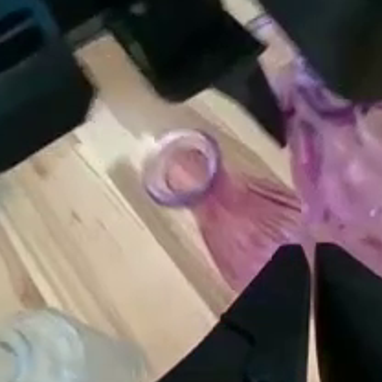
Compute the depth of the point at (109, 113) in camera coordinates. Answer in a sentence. The camera is separated from the point at (109, 113) by 46.5 cm.
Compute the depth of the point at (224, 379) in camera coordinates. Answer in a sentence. The camera is separated from the point at (224, 379) by 6.1 cm.
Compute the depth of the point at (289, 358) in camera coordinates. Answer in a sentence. The camera is separated from the point at (289, 358) by 6.4 cm.
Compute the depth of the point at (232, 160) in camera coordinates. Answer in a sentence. The camera is separated from the point at (232, 160) by 40.1 cm.
